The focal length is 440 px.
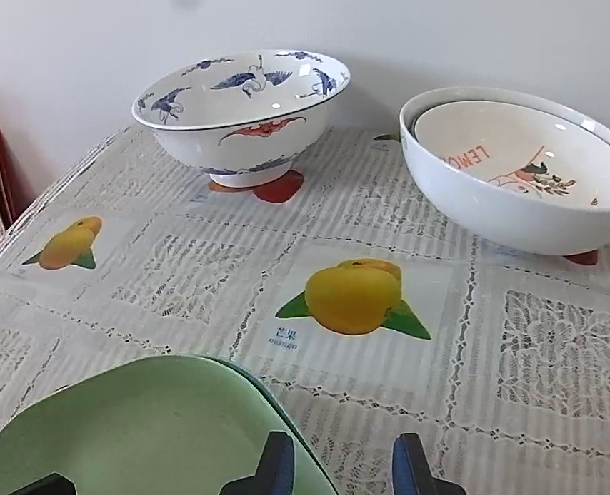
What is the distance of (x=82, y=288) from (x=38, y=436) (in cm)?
15.0

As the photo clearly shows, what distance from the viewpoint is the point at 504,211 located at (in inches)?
9.48

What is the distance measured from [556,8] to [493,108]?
124mm

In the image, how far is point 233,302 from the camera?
0.269 m

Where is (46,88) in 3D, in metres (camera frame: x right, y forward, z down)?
(-0.377, 0.538, -0.251)

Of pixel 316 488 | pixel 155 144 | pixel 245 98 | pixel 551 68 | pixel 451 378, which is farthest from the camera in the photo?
pixel 155 144

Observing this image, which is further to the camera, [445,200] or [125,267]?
[125,267]

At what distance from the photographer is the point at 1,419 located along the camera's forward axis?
0.710 feet

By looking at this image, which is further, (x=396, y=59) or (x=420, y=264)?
(x=396, y=59)

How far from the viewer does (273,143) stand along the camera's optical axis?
12.36 inches

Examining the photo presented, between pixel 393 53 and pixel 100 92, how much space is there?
376 millimetres

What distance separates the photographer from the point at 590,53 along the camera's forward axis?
1.062ft

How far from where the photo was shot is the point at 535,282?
0.257 m

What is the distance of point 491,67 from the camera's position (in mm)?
373

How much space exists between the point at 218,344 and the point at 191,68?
28.8 centimetres

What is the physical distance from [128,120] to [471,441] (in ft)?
1.763

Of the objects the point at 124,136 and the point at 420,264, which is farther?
the point at 124,136

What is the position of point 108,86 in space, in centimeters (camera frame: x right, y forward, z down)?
(-25.6, 51.3, -22.1)

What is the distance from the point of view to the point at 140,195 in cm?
38.3

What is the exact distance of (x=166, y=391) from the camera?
0.615ft

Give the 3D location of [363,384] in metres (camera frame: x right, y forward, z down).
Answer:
(0.030, 0.219, 0.071)

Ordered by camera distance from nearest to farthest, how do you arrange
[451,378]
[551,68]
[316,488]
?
[316,488] < [451,378] < [551,68]

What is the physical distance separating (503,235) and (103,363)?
0.261 meters
